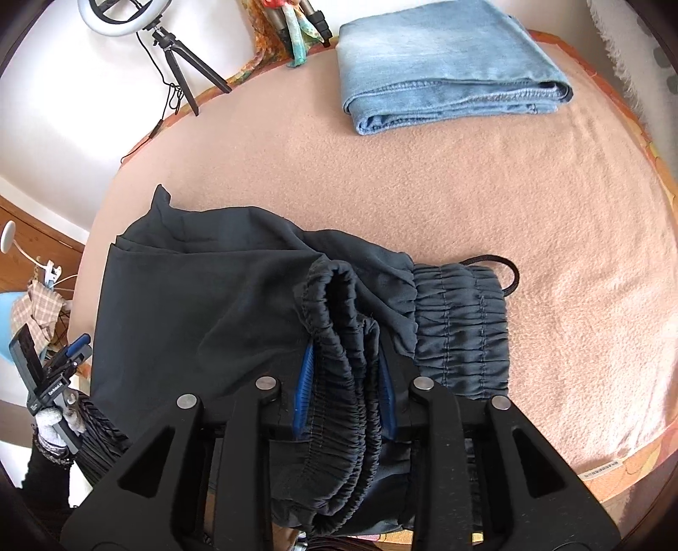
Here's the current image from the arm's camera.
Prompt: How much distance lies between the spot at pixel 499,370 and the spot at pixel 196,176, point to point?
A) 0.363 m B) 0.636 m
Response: A

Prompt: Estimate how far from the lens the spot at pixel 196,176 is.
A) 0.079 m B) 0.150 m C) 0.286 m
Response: C

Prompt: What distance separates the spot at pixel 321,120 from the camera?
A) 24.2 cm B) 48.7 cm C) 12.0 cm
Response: A

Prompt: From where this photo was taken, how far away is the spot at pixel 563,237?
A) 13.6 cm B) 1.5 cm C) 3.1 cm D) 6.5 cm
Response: A

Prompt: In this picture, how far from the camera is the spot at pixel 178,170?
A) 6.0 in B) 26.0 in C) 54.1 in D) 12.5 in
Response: D

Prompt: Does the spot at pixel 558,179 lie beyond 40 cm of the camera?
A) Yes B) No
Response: B

